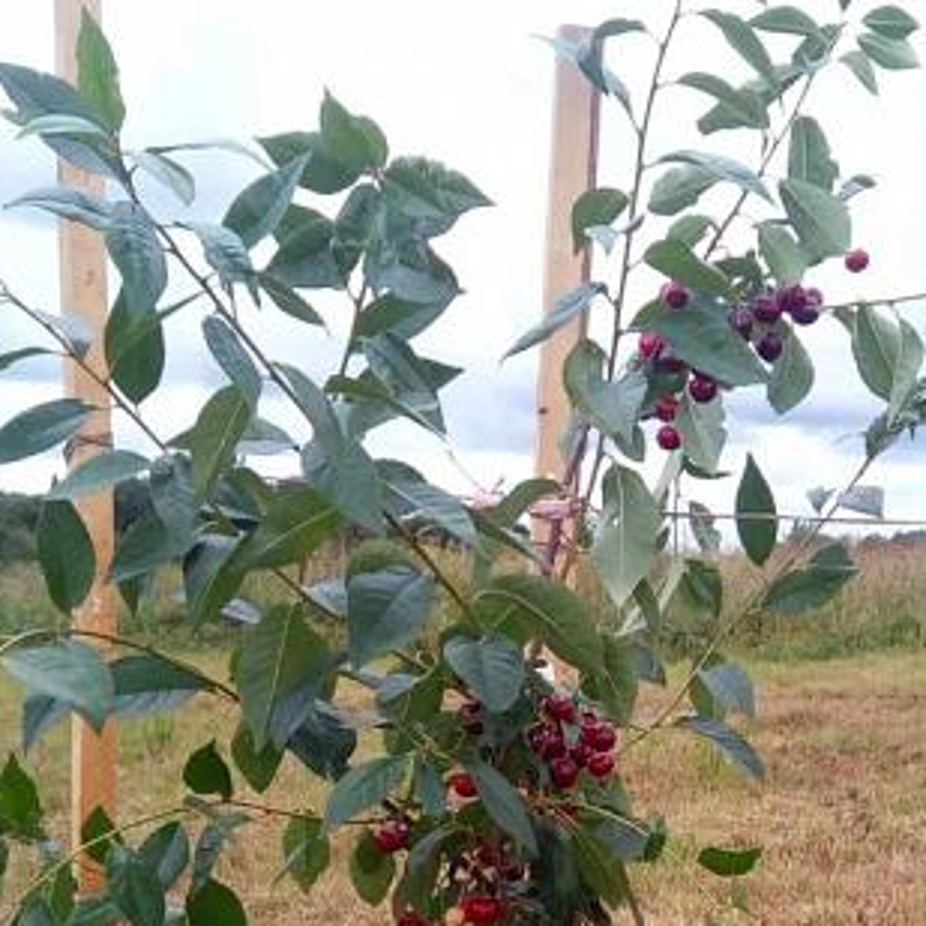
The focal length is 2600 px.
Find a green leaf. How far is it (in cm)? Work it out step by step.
Location: (624, 531)
Endpoints: (618, 606), (627, 468)
Apparent span = √((627 - 618)² + (606 - 468)²) = 138 px
Real span ≈ 7.9 cm
Distance = focal length · real span / apparent span = 2600 · 7.9 / 138 = 148.8 cm
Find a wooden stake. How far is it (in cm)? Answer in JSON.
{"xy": [555, 424], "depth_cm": 198.5}
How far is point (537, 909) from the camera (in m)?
1.639
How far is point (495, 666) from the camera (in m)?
1.443
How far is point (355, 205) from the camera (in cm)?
142.8
